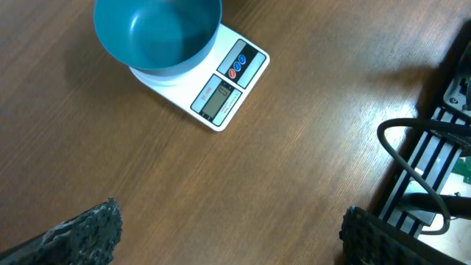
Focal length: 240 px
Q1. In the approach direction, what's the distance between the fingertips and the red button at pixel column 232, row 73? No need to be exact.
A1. Approximately 31 centimeters.

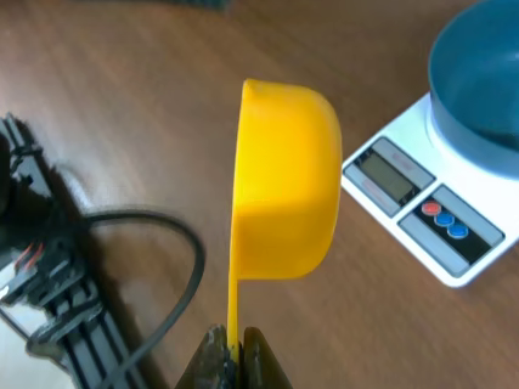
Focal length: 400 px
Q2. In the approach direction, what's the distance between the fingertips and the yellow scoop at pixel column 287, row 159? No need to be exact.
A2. Approximately 2 centimeters.

